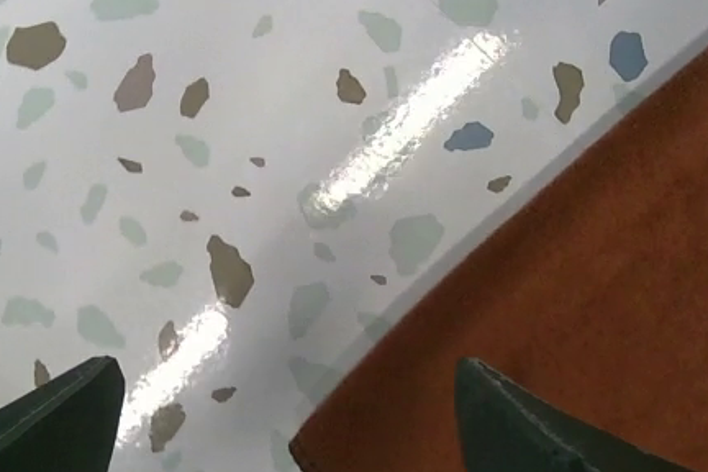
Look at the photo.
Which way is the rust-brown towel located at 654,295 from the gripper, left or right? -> right
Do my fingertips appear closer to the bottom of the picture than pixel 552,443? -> no
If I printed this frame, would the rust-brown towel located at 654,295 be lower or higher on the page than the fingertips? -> higher
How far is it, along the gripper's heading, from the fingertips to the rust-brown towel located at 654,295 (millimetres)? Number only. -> 46
